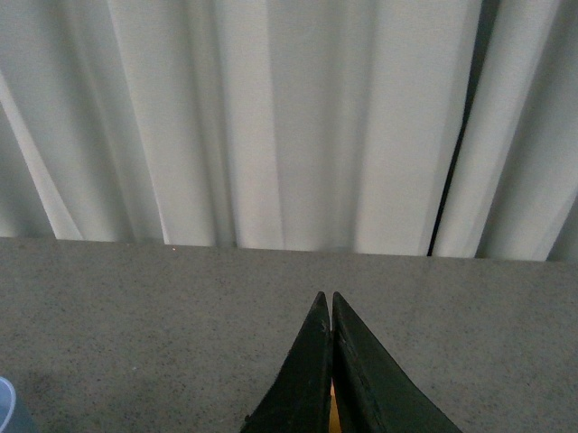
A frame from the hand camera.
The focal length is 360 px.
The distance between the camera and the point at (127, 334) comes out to 17 inches.
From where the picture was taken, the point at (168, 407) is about 14 inches away.
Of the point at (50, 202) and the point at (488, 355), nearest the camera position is the point at (488, 355).
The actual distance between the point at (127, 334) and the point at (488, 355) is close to 17 inches.
